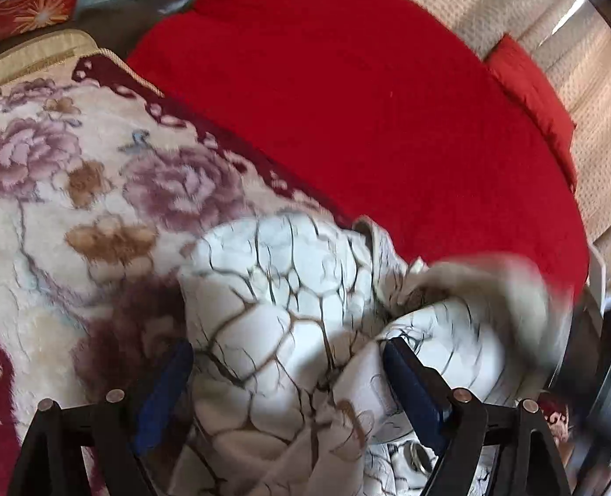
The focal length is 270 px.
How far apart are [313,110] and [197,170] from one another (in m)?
0.23

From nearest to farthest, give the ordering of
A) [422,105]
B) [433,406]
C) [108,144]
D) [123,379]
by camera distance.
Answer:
[433,406] → [123,379] → [108,144] → [422,105]

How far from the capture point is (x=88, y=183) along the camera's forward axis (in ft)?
0.56

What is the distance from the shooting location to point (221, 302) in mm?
131

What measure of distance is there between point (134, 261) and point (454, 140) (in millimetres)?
536

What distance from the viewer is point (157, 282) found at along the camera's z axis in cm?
16.1

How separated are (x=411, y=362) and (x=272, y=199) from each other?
9.76 inches

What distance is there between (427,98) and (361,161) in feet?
0.67

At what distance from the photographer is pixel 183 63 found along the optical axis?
1.170 feet

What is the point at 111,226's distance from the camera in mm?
162

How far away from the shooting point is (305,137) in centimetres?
39.9

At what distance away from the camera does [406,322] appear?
0.12m

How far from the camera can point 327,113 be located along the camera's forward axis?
40.2 centimetres

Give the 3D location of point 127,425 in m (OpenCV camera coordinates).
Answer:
(-0.050, 0.050, 0.051)

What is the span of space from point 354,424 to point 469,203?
495 mm

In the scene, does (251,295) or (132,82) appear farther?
(132,82)

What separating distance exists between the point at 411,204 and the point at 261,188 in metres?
0.26

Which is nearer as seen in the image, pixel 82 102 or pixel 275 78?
pixel 82 102

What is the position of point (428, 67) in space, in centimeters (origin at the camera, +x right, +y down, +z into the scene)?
(25.2, -36.3, 40.7)

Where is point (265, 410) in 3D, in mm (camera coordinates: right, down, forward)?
(-17, 73, 104)

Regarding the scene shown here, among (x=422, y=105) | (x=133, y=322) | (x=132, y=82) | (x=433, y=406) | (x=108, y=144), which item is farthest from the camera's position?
(x=422, y=105)

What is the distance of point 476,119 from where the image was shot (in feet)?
1.41
